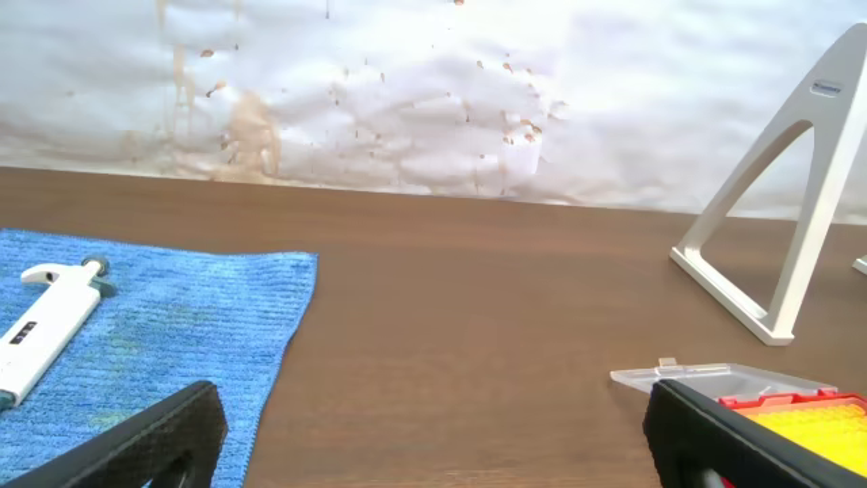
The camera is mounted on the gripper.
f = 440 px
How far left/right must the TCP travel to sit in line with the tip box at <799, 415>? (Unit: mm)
226 mm to the right
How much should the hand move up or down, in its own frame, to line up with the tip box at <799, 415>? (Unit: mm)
142 mm down
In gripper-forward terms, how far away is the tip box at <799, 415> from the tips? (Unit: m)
around 0.141 m
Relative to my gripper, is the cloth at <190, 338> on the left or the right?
left
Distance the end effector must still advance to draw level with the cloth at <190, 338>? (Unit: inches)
around 7.2 in
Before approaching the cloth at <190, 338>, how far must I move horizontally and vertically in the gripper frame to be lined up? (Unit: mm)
190 mm to the left / 137 mm down
